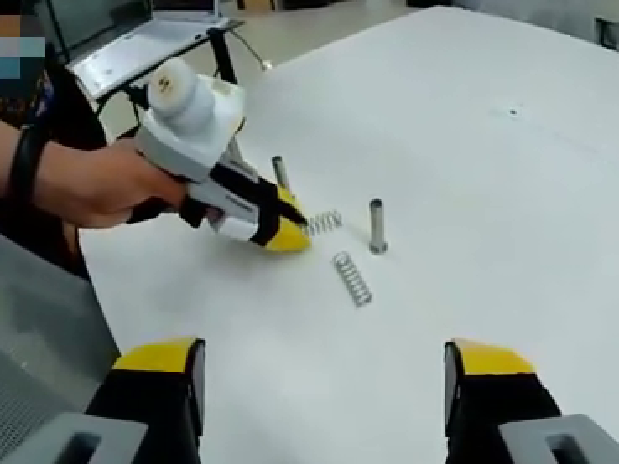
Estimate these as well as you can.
dist point 212,340 to point 12,248?
A) 11.0 cm
B) 107.8 cm
C) 23.6 cm
D) 50.4 cm
-> C)
Depth of point 349,399 from the viewer?
A) 23.8 cm
B) 187.3 cm
C) 47.3 cm
D) 94.1 cm
-> A)
Estimate the real-world distance between point 32,133 and point 130,4.
A) 593.8 cm
B) 1254.7 cm
C) 2651.4 cm
-> A)
Looking at this photo, is point 12,248 or point 130,4 farther from where the picture was taken?
A) point 12,248
B) point 130,4
-> B)
Please report the distance between the lens and point 57,371.
A) 39.4 cm
B) 22.8 cm
-> B)
Is the separation between point 32,133 and the camera under 8.4 cm?
A) No
B) Yes
-> A)
quick q: point 212,340 under 58 cm from the cam?
A) No
B) Yes
-> B)
point 91,89 further than 27 cm from cam
A) No
B) Yes
-> B)
